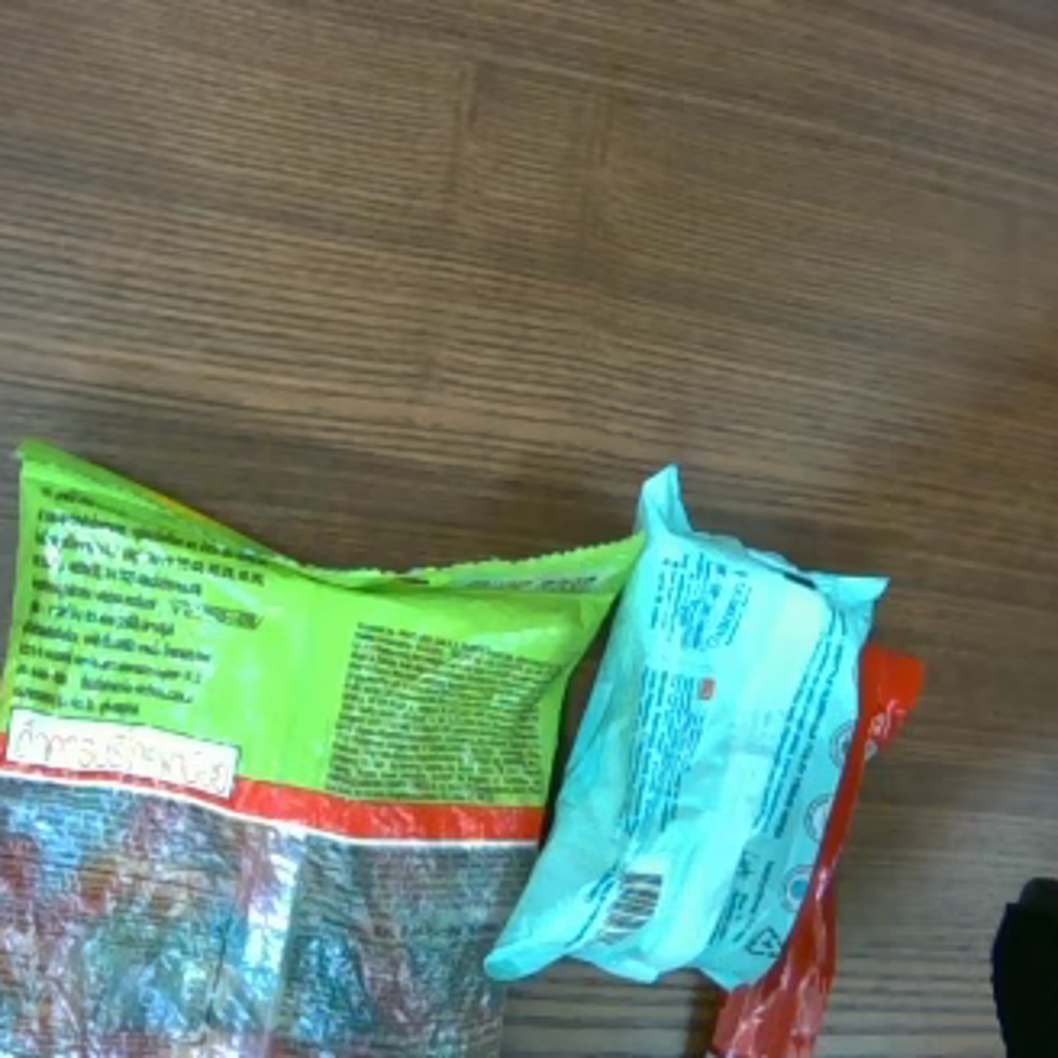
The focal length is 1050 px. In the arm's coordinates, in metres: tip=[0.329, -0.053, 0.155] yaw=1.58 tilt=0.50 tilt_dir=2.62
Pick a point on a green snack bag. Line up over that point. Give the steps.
Green snack bag: at (272, 743)
Where the gripper would land: (308, 701)
Gap right in the picture ≈ -0.008 m
Gap up in the picture ≈ -0.009 m
Picture right, in the arm's axes = (cos(yaw), sin(yaw)) = (cos(1.58), sin(1.58)) = (-0.009, 1.000)
Picture up, in the arm's axes = (-sin(yaw), cos(yaw)) = (-1.000, -0.009)
Move = gap right · picture right + gap up · picture up = -0.008 · (-0.009, 1.000) + (-0.009) · (-1.000, -0.009) = (0.009, -0.008) m
Target = tip + move = (0.329, -0.053) + (0.009, -0.008) = (0.338, -0.061) m
Distance to move = √(0.009² + (-0.008)²) = 0.012 m
Lined up before the move (within 0.02 m)? 0.012 < 0.02, so yes
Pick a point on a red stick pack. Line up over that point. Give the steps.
Red stick pack: at (759, 1056)
Where the gripper would land: (308, 701)
Gap right in the picture ≈ 0.124 m
Gap up in the picture ≈ -0.103 m
Picture right, in the arm's axes = (cos(yaw), sin(yaw)) = (cos(1.58), sin(1.58)) = (-0.009, 1.000)
Picture up, in the arm's axes = (-sin(yaw), cos(yaw)) = (-1.000, -0.009)
Move = gap right · picture right + gap up · picture up = 0.124 · (-0.009, 1.000) + (-0.103) · (-1.000, -0.009) = (0.102, 0.125) m
Target = tip + move = (0.329, -0.053) + (0.102, 0.125) = (0.431, 0.072) m
Distance to move = √(0.102² + 0.125²) = 0.161 m
Lined up before the move (within 0.02 m)? 0.161 ≥ 0.02, so no
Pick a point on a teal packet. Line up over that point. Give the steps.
Teal packet: at (675, 869)
Where the gripper would land: (308, 701)
Gap right in the picture ≈ 0.086 m
Gap up in the picture ≈ -0.041 m
Picture right, in the arm's axes = (cos(yaw), sin(yaw)) = (cos(1.58), sin(1.58)) = (-0.009, 1.000)
Picture up, in the arm's axes = (-sin(yaw), cos(yaw)) = (-1.000, -0.009)
Move = gap right · picture right + gap up · picture up = 0.086 · (-0.009, 1.000) + (-0.041) · (-1.000, -0.009) = (0.040, 0.086) m
Target = tip + move = (0.329, -0.053) + (0.040, 0.086) = (0.369, 0.033) m
Distance to move = √(0.040² + 0.086²) = 0.095 m
Lined up before the move (within 0.02 m)? 0.095 ≥ 0.02, so no
